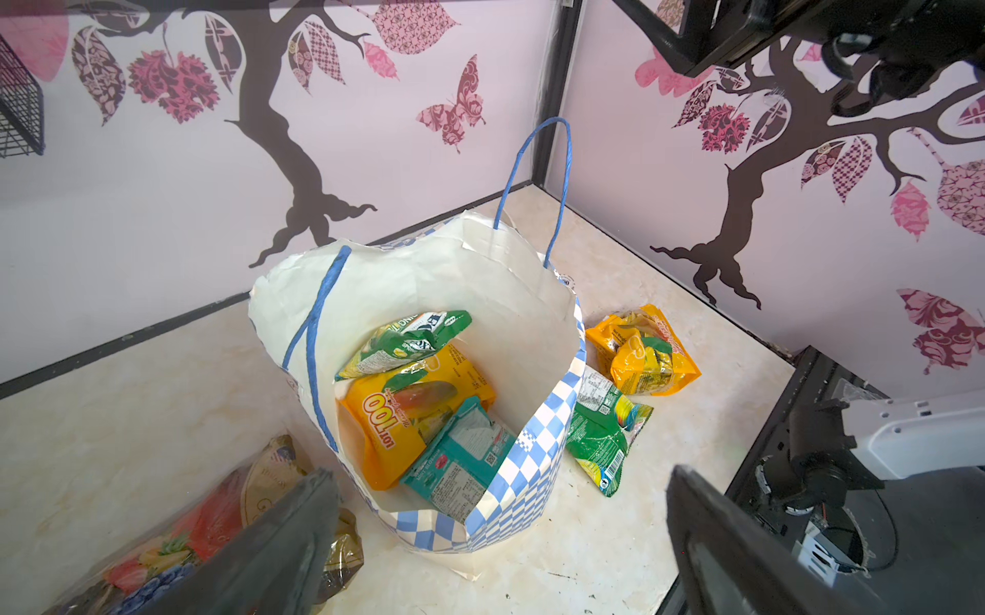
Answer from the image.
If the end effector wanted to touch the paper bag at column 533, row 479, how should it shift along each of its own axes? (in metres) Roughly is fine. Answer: right 0.03 metres, down 0.12 metres, forward 0.09 metres
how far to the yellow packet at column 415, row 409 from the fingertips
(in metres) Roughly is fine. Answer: 0.39 metres
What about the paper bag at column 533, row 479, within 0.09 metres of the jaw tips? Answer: nope
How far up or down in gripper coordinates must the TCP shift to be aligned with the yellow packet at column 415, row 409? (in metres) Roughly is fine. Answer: down 0.24 metres
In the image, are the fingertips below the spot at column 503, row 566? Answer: nope
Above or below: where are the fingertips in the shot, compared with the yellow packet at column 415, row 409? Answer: below
